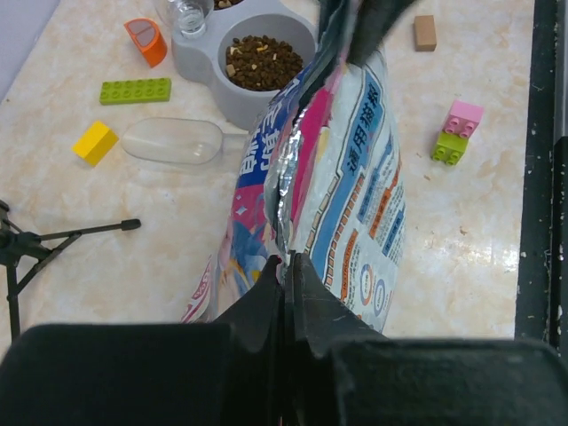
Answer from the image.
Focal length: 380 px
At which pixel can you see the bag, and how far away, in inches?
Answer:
column 352, row 177, 7.3 inches
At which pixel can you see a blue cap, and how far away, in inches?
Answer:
I don't see the blue cap anywhere in the frame.
